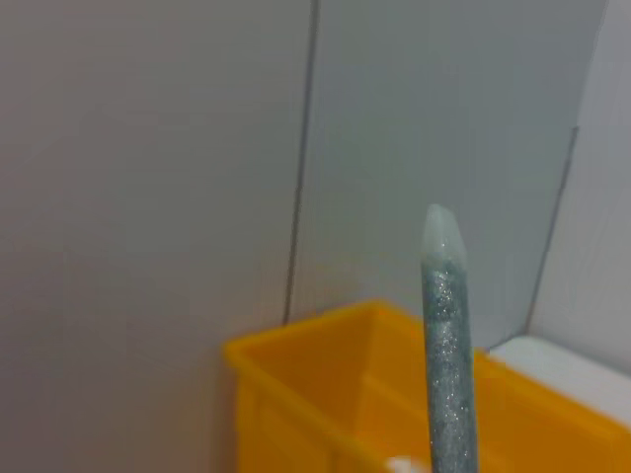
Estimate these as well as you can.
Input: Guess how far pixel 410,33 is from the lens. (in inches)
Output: Maybe 15.4 in.
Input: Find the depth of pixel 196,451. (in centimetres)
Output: Looks like 37.1 cm.
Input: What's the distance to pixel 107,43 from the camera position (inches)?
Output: Approximately 9.9 in.
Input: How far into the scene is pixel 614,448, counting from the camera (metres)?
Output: 0.320 m from the camera.
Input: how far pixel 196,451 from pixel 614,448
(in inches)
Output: Best guess: 9.3 in.
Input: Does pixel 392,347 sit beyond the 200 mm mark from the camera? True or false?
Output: true
